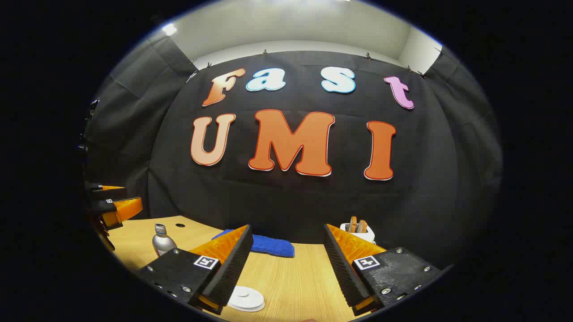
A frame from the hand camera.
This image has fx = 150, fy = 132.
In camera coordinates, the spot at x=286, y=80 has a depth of 64 cm.
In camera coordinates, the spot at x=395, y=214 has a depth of 49 cm.
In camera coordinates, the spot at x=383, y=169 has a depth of 51 cm.
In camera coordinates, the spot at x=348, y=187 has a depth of 56 cm.
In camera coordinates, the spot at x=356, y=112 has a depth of 56 cm.
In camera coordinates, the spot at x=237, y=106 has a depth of 68 cm.
